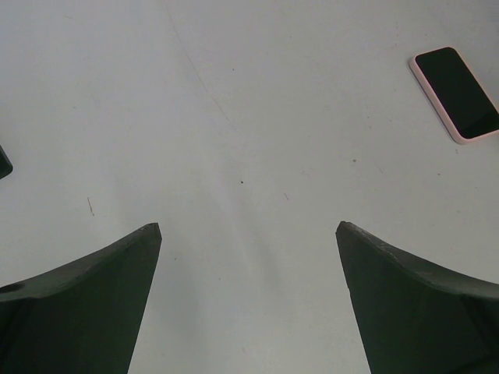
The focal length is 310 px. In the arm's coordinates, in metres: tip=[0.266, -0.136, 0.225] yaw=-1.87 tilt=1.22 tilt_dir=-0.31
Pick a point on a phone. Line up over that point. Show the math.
Phone: at (461, 103)
Spot straight below the gripper: (246, 267)
Gap right in the picture ~ 0.306 m
Gap up in the picture ~ 0.222 m
Picture right, in the arm's axes = (cos(yaw), sin(yaw)) = (cos(-1.87), sin(-1.87)) = (-0.295, -0.956)
Picture up, in the arm's axes = (-sin(yaw), cos(yaw)) = (0.956, -0.295)
Move = gap right * picture right + gap up * picture up = 0.306 * (-0.295, -0.956) + 0.222 * (0.956, -0.295) = (0.122, -0.358) m
New position = tip + move = (0.266, -0.136) + (0.122, -0.358) = (0.388, -0.494) m
Length of the move = sqrt(0.122**2 + (-0.358)**2) = 0.378 m
Already lined up (within 0.02 m)? 0.378 >= 0.02, so no
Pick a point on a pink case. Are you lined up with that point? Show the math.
Pink case: at (425, 85)
Spot straight below the gripper: (246, 267)
Gap right in the picture ~ 0.262 m
Gap up in the picture ~ 0.254 m
Picture right, in the arm's axes = (cos(yaw), sin(yaw)) = (cos(-1.87), sin(-1.87)) = (-0.295, -0.956)
Picture up, in the arm's axes = (-sin(yaw), cos(yaw)) = (0.956, -0.295)
Move = gap right * picture right + gap up * picture up = 0.262 * (-0.295, -0.956) + 0.254 * (0.956, -0.295) = (0.166, -0.325) m
New position = tip + move = (0.266, -0.136) + (0.166, -0.325) = (0.432, -0.461) m
Length of the move = sqrt(0.166**2 + (-0.325)**2) = 0.365 m
Lined up (within 0.02 m)? 0.365 >= 0.02, so no
